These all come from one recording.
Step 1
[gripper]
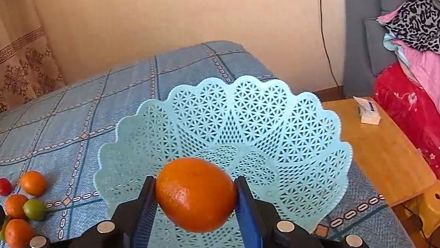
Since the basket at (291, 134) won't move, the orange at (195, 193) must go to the right in the image to meet it.
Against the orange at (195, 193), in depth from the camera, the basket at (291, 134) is farther.
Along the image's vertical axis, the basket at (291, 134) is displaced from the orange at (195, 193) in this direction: up.
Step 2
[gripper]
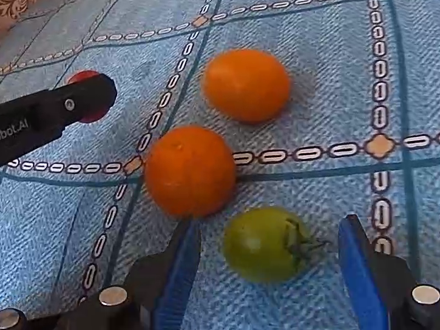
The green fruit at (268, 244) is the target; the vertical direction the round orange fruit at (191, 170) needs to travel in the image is down.
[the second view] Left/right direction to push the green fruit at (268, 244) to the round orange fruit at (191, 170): left.
